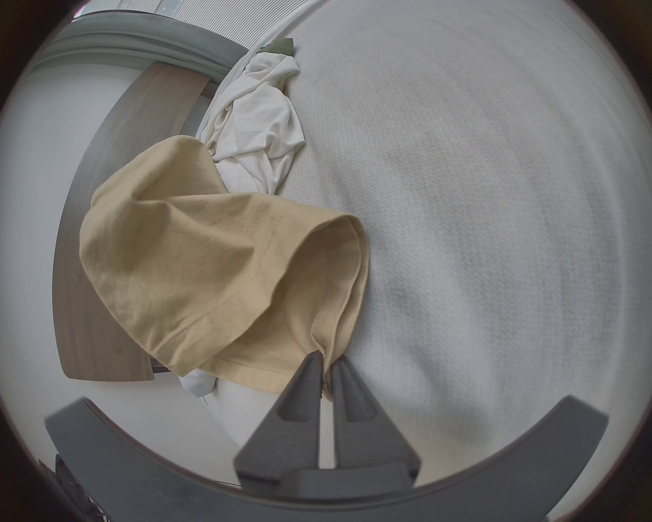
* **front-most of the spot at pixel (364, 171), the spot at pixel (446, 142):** spot at pixel (446, 142)
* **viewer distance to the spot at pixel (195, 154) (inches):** 5
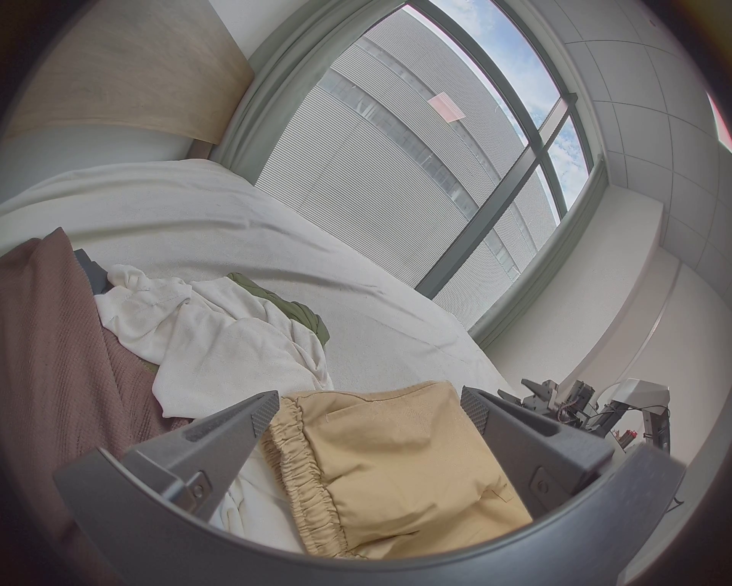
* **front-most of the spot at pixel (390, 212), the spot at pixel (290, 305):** spot at pixel (290, 305)
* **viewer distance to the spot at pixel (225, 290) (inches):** 9
